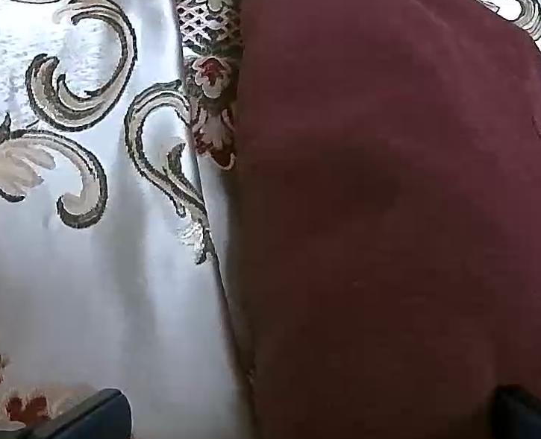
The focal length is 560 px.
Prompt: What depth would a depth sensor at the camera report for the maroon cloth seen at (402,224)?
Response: about 0.163 m

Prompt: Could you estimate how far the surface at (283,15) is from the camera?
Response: about 0.214 m

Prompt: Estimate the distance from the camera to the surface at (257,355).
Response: about 0.174 m

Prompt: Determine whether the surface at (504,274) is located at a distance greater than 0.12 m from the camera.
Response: yep

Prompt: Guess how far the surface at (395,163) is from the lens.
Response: about 0.172 m

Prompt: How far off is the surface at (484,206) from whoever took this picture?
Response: about 0.165 m

